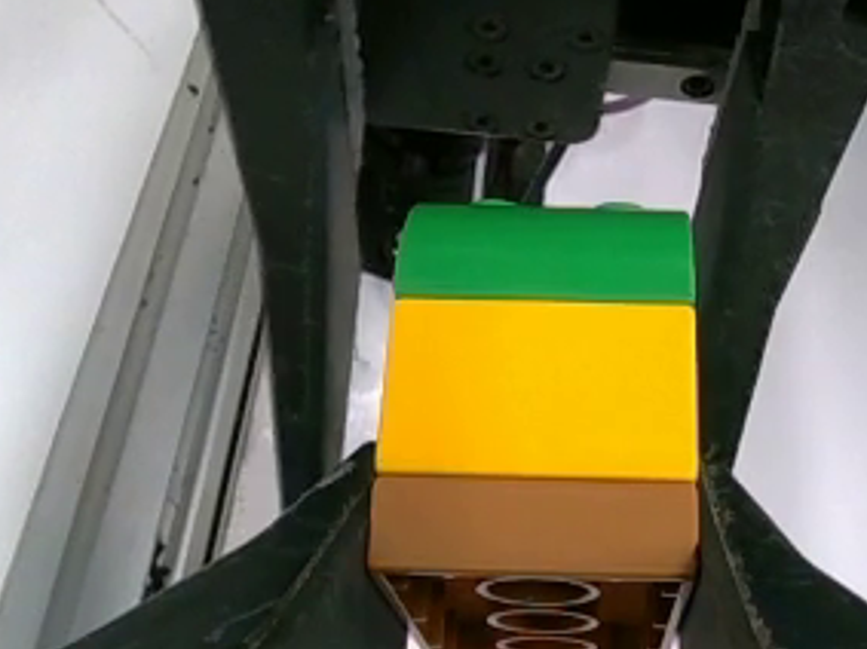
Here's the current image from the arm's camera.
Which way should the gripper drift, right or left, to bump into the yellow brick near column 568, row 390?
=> right
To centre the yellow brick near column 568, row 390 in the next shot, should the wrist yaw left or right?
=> right
